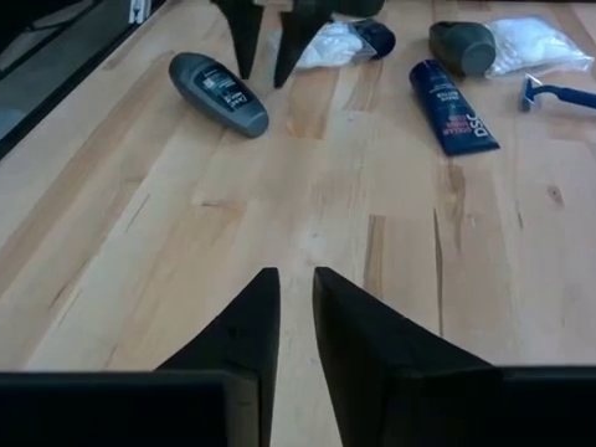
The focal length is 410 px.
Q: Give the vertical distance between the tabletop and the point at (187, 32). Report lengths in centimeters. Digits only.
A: 0.0
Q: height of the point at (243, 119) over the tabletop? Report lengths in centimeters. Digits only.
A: 2.0
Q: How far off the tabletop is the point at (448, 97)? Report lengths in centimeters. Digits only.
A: 2.0
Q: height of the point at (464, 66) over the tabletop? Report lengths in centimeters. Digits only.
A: 2.0
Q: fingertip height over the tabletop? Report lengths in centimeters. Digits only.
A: 11.7
